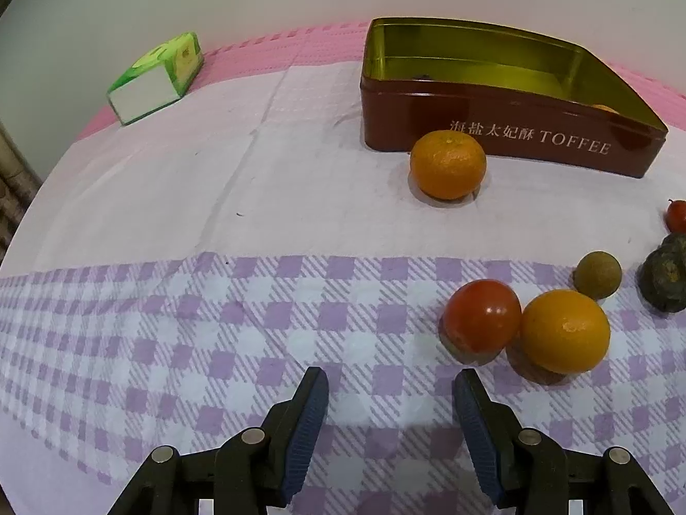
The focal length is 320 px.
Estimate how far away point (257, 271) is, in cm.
14.6
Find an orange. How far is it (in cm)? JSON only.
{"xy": [565, 331], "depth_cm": 9.9}
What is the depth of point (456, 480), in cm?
10.3
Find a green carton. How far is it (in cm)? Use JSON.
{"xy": [155, 79], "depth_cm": 22.4}
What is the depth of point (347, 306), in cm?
13.7
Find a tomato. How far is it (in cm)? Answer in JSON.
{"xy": [482, 320], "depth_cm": 10.7}
